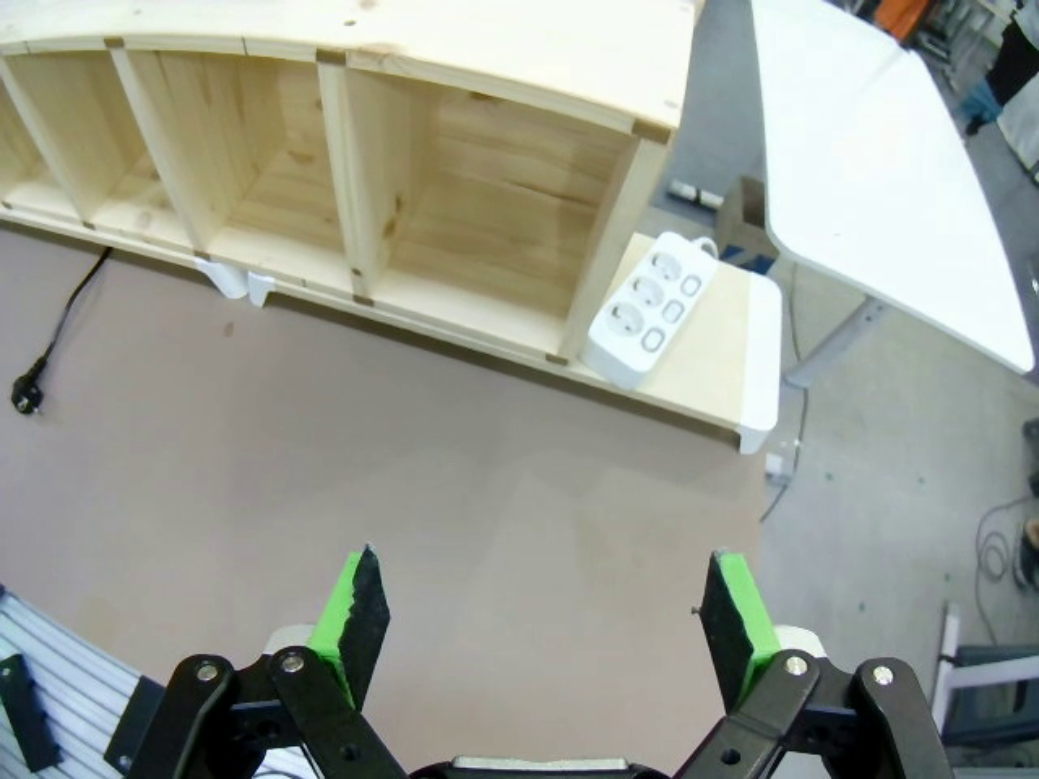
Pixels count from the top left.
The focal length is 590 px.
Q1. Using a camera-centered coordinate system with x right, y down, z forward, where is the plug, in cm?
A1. (-54.9, -0.9, 48.6)

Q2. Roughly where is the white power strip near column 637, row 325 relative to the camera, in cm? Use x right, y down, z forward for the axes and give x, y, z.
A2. (10.9, -7.5, 54.3)

